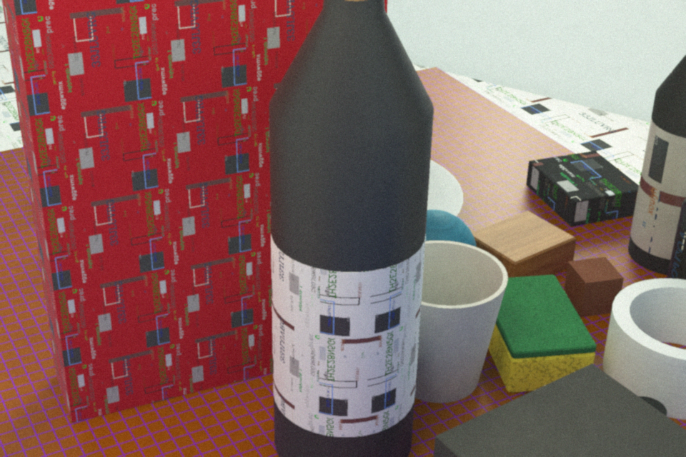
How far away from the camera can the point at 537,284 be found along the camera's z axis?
0.792m

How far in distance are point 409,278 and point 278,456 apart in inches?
6.30

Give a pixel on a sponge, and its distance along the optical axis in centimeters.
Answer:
(538, 335), 73.8 centimeters

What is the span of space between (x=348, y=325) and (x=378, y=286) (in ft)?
0.095

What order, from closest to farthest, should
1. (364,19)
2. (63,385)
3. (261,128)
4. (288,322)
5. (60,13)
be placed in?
1. (364,19)
2. (60,13)
3. (288,322)
4. (261,128)
5. (63,385)

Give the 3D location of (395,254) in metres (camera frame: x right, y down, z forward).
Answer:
(0.028, 0.014, 0.583)

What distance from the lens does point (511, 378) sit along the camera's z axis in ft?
2.398

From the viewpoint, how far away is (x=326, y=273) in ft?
1.909

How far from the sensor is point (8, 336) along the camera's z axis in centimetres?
78.4

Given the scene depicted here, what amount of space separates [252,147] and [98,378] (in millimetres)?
181

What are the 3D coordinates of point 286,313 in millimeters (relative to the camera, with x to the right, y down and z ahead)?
(-32, 48, 613)

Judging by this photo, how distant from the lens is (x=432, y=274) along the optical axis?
752 millimetres

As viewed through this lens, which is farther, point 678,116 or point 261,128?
point 678,116

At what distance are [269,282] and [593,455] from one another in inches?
9.19

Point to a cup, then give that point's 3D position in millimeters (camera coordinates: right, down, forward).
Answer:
(456, 327), at (72, 63, 686)

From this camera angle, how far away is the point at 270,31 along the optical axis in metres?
0.628

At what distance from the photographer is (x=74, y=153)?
2.017 feet

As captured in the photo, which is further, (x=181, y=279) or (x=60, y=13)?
(x=181, y=279)

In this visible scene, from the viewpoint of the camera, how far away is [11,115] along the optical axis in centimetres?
336.6
